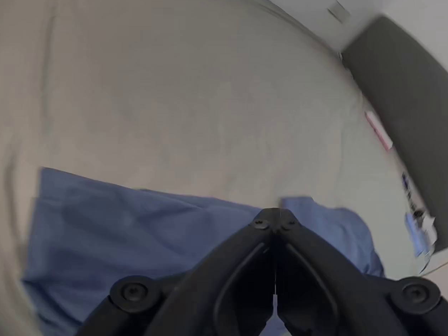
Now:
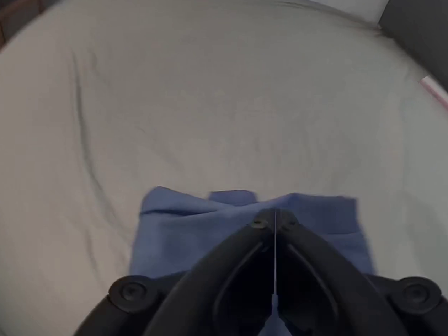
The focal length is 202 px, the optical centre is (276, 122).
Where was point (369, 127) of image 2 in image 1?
[313, 140]
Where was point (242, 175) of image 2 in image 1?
[194, 152]
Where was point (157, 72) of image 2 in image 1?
[131, 30]
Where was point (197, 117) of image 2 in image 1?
[161, 85]
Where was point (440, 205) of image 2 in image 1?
[367, 222]
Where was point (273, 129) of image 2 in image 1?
[229, 117]
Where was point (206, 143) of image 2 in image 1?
[165, 113]
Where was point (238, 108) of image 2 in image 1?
[200, 89]
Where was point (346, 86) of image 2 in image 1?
[300, 99]
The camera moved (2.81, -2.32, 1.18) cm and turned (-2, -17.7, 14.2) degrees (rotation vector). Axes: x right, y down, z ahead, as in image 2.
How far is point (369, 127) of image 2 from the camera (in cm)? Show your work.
In image 1: (313, 140)
Lens distortion: too large to triangulate
Depth by eye ≈ 38.9 cm
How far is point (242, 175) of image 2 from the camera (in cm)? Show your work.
In image 1: (194, 152)
Lens distortion: too large to triangulate
Depth by eye ≈ 24.8 cm
